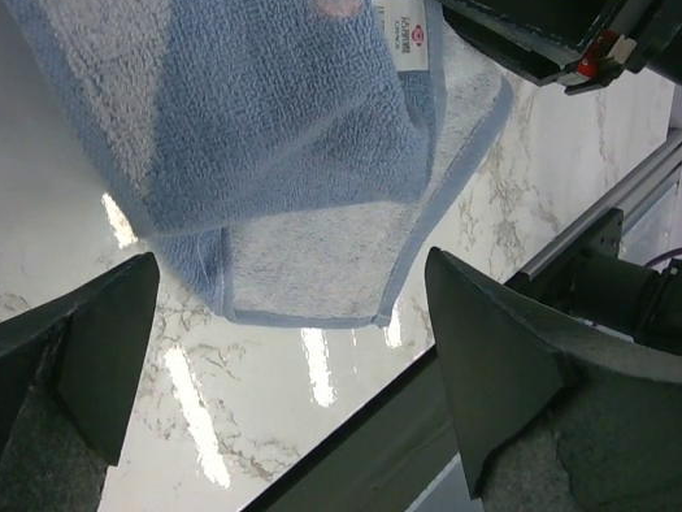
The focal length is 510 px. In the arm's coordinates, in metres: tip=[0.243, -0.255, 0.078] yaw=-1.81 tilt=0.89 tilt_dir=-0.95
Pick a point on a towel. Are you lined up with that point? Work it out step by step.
Towel: pixel (202, 30)
Where the gripper would land if lowered straight down: (178, 214)
Gap right in the picture ≈ -0.012 m, ignoring height (the point only appears right of the landing spot because of the viewpoint)
Gap up in the picture ≈ 0.066 m
Picture right, in the arm's axes = (cos(yaw), sin(yaw)) = (cos(-1.81), sin(-1.81)) = (-0.237, -0.972)
Picture up, in the arm's axes = (-sin(yaw), cos(yaw)) = (0.972, -0.237)
Move = gap right × picture right + gap up × picture up = -0.012 × (-0.237, -0.972) + 0.066 × (0.972, -0.237) = (0.067, -0.004) m
Goal = tip + move = (0.243, -0.255) + (0.067, -0.004) = (0.310, -0.259) m
Length of the move = √(0.067² + (-0.004)²) = 0.067 m
Lined up (within 0.02 m)? 0.067 ≥ 0.02, so no
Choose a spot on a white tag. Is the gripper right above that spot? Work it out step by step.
White tag: pixel (400, 14)
Where the gripper would land if lowered straight down: (178, 214)
Gap right in the picture ≈ 0.093 m
Gap up in the picture ≈ 0.078 m
Picture right, in the arm's axes = (cos(yaw), sin(yaw)) = (cos(-1.81), sin(-1.81)) = (-0.237, -0.972)
Picture up, in the arm's axes = (-sin(yaw), cos(yaw)) = (0.972, -0.237)
Move = gap right × picture right + gap up × picture up = 0.093 × (-0.237, -0.972) + 0.078 × (0.972, -0.237) = (0.054, -0.109) m
Goal = tip + move = (0.243, -0.255) + (0.054, -0.109) = (0.297, -0.364) m
Length of the move = √(0.054² + (-0.109)²) = 0.122 m
Lined up (within 0.02 m)? 0.122 ≥ 0.02, so no
